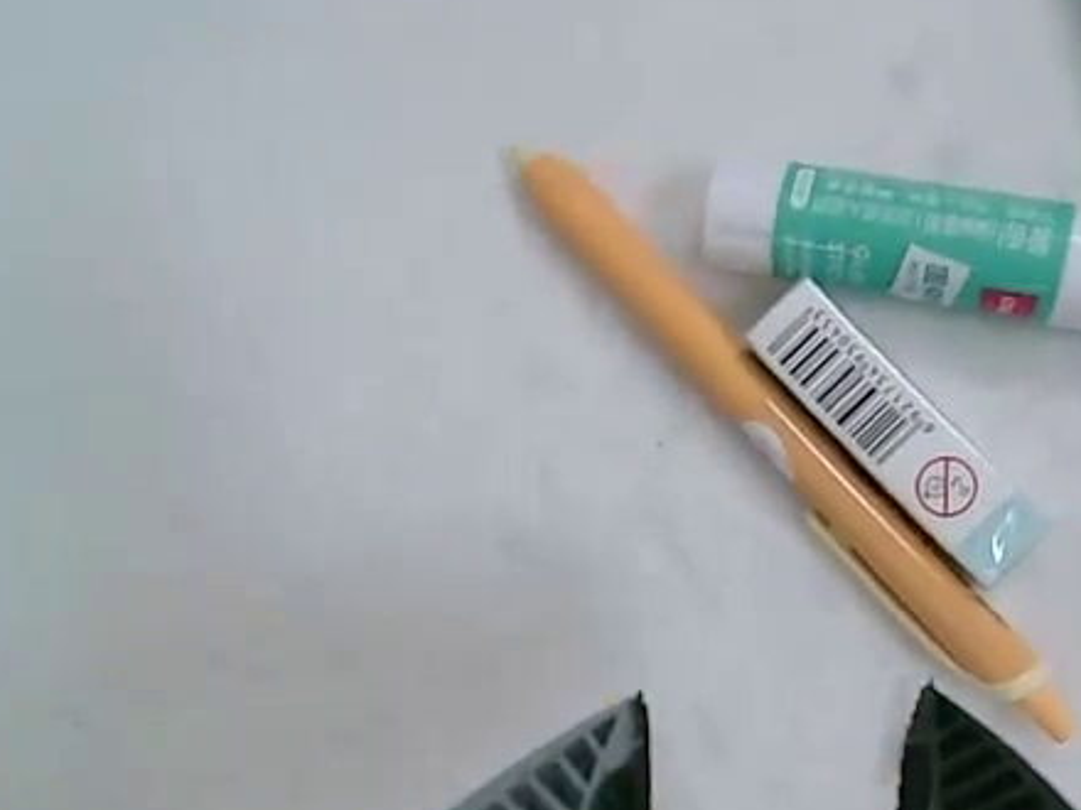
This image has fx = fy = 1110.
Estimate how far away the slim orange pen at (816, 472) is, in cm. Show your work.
True size ≈ 13.4 cm
Opposite edges: (517, 153), (1064, 737)
Size in pixels = √((1064 − 517)² + (737 − 153)²) = 800 px
Distance from the camera = focal length × true size / size in pixels = 1110 × 13.4 / 800 = 18.6 cm
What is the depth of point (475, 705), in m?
0.201
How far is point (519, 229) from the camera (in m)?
0.193
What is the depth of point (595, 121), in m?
0.190
